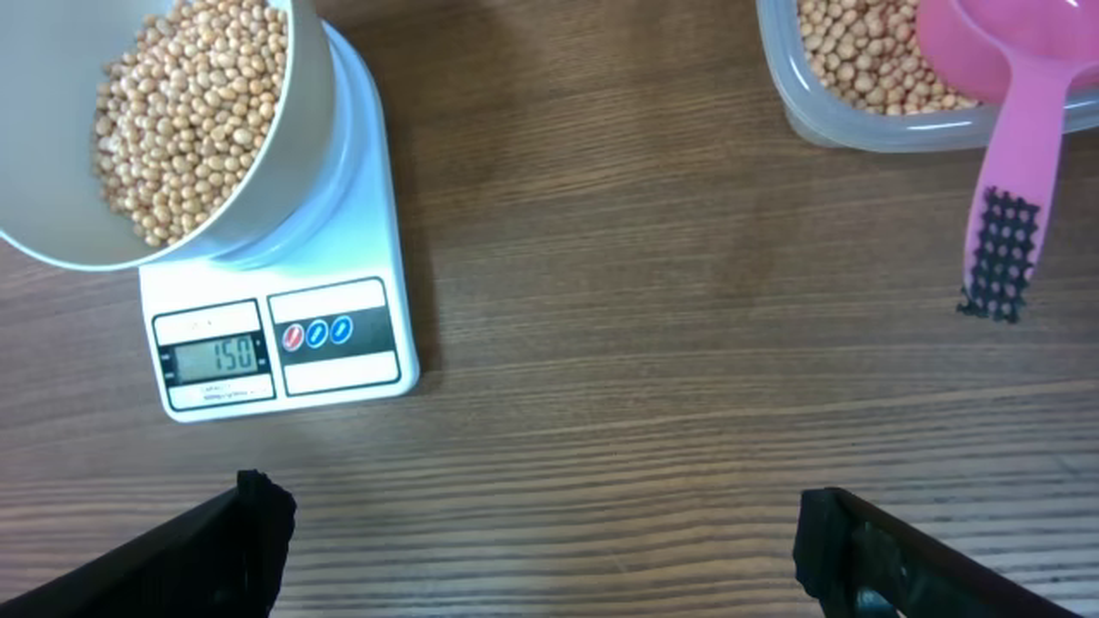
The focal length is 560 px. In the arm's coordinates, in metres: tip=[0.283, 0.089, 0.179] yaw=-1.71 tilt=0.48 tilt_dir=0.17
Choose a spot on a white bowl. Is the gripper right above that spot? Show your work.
White bowl: pixel (62, 35)
Where the gripper would land: (605, 388)
Gap right in the image ≈ -0.253 m
Gap up in the image ≈ 0.169 m
Image right, in the arm's axes = (cos(yaw), sin(yaw)) = (cos(-1.71), sin(-1.71)) = (-0.139, -0.990)
Image up, in the arm's axes = (-sin(yaw), cos(yaw)) = (0.990, -0.139)
Move = gap right × image right + gap up × image up = -0.253 × (-0.139, -0.990) + 0.169 × (0.990, -0.139) = (0.202, 0.227) m
Target = tip + move = (0.283, 0.089) + (0.202, 0.227) = (0.485, 0.316) m
Length of the move = √(0.202² + 0.227²) = 0.304 m
Lined up (within 0.02 m)? 0.304 ≥ 0.02, so no
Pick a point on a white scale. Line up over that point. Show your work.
White scale: pixel (280, 325)
Where the gripper would land: (605, 388)
Gap right in the image ≈ -0.170 m
Gap up in the image ≈ 0.031 m
Image right, in the arm's axes = (cos(yaw), sin(yaw)) = (cos(-1.71), sin(-1.71)) = (-0.139, -0.990)
Image up, in the arm's axes = (-sin(yaw), cos(yaw)) = (0.990, -0.139)
Move = gap right × image right + gap up × image up = -0.170 × (-0.139, -0.990) + 0.031 × (0.990, -0.139) = (0.054, 0.164) m
Target = tip + move = (0.283, 0.089) + (0.054, 0.164) = (0.337, 0.253) m
Length of the move = √(0.054² + 0.164²) = 0.173 m
Already lined up (within 0.02 m)? 0.173 ≥ 0.02, so no
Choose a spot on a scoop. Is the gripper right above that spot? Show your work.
Scoop: pixel (1020, 52)
Where the gripper would land: (605, 388)
Gap right in the image ≈ 0.144 m
Gap up in the image ≈ 0.125 m
Image right, in the arm's axes = (cos(yaw), sin(yaw)) = (cos(-1.71), sin(-1.71)) = (-0.139, -0.990)
Image up, in the arm's axes = (-sin(yaw), cos(yaw)) = (0.990, -0.139)
Move = gap right × image right + gap up × image up = 0.144 × (-0.139, -0.990) + 0.125 × (0.990, -0.139) = (0.104, -0.160) m
Target = tip + move = (0.283, 0.089) + (0.104, -0.160) = (0.387, -0.071) m
Length of the move = √(0.104² + (-0.160)²) = 0.191 m
Lined up (within 0.02 m)? 0.191 ≥ 0.02, so no
